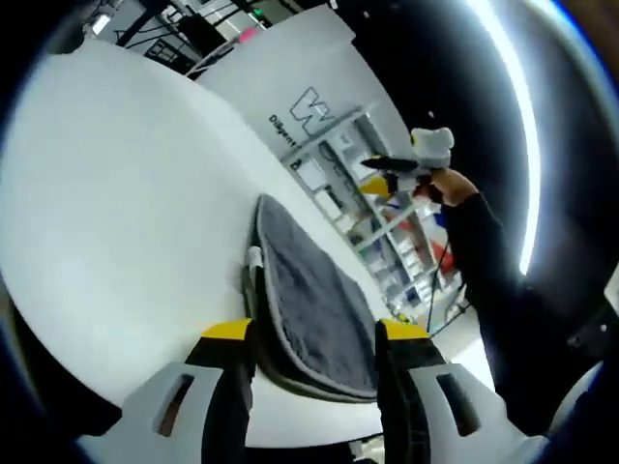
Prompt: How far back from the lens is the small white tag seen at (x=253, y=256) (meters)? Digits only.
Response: 0.15

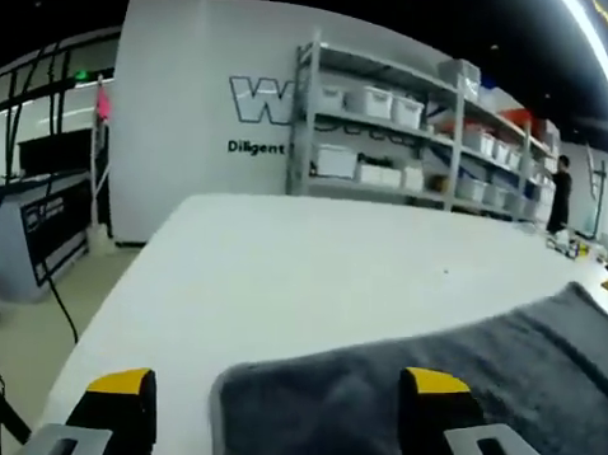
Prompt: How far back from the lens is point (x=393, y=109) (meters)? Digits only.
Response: 2.02

